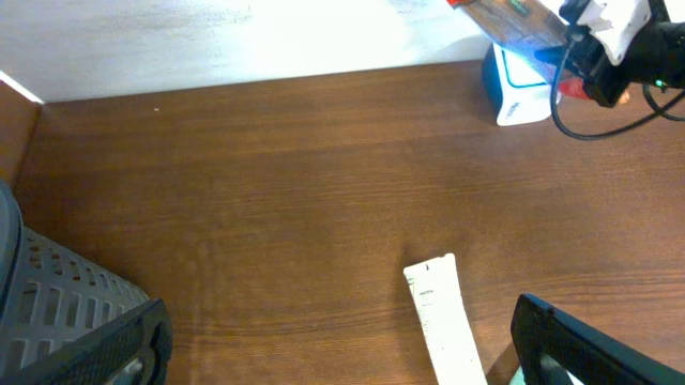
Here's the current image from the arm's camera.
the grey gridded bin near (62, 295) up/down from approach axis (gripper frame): Down: 12.3cm.
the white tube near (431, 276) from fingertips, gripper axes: Right: 11.1cm / down: 21.7cm / forward: 27.9cm.
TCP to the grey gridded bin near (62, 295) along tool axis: 14.0cm.
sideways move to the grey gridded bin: Left: 22.5cm.
